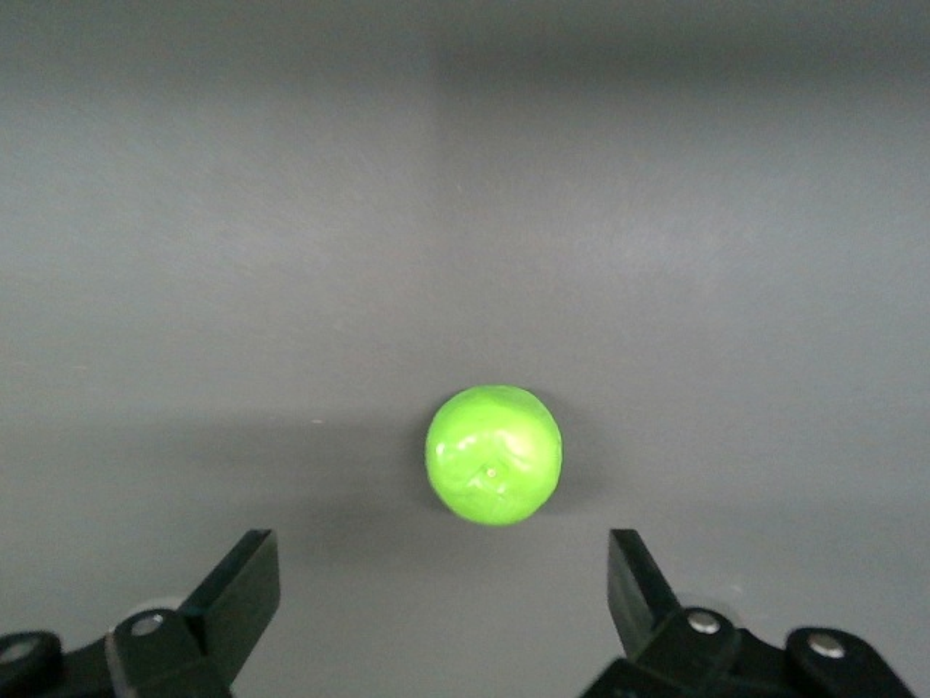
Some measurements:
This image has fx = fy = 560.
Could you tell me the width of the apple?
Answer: Best guess: 74mm.
